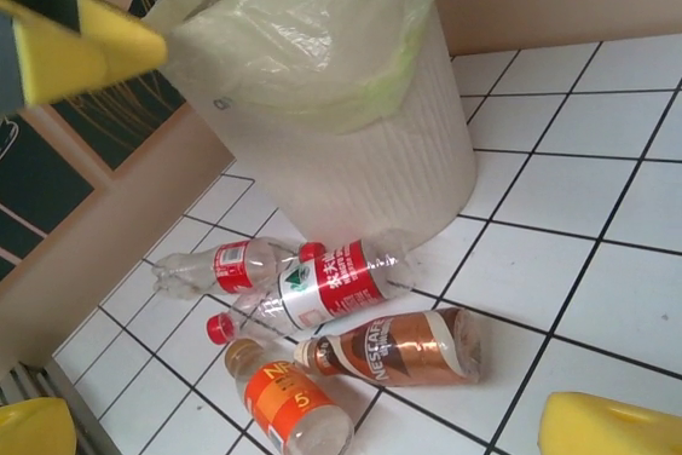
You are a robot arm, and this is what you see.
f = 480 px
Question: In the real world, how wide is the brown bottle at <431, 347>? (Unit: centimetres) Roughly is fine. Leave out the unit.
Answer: 5

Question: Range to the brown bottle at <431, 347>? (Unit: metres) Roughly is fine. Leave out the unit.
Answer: 0.34

